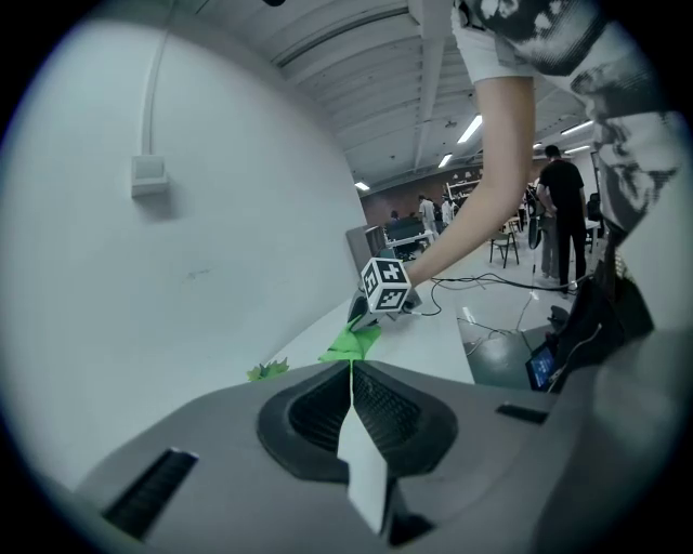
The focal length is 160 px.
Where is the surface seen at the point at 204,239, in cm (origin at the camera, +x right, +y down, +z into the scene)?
(-37.4, -10.1, 34.4)

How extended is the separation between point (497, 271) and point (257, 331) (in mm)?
3425

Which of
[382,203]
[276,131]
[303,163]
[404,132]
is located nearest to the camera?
[276,131]

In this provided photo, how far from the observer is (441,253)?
286 mm

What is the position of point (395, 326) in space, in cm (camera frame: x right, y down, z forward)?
(13.6, 13.5, 43.4)

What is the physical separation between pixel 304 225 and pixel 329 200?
0.455 m

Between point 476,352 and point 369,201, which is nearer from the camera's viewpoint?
point 476,352

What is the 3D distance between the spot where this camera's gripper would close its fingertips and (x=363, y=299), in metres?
0.269

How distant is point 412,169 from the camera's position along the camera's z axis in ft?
14.210

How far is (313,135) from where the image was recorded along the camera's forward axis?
1075mm

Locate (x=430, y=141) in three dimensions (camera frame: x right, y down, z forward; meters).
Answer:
(1.960, -3.211, 2.913)

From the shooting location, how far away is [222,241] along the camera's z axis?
394 mm

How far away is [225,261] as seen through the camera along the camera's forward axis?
39.7 centimetres

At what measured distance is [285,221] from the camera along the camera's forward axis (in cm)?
65.4

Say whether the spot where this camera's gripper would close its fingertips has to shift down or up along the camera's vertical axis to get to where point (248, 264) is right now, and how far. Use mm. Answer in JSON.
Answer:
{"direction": "up", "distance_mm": 95}

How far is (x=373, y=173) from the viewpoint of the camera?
165.98 inches

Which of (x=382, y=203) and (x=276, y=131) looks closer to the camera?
(x=276, y=131)

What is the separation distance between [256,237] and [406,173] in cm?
562.5

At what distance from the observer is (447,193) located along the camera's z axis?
433.3cm

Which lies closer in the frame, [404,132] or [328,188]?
[328,188]

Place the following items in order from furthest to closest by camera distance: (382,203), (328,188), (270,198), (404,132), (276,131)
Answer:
(382,203) > (404,132) > (328,188) > (276,131) > (270,198)

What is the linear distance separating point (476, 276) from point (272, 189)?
311.3cm

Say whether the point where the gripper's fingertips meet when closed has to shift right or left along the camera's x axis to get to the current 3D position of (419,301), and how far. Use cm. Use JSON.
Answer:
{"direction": "right", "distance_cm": 16.1}

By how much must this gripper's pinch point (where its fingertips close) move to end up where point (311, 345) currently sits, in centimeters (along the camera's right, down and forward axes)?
(-11.4, 15.1, 35.6)

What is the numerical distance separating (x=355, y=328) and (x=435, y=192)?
5.683 metres

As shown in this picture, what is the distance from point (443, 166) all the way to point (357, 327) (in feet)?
20.129

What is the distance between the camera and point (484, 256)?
2.870 m
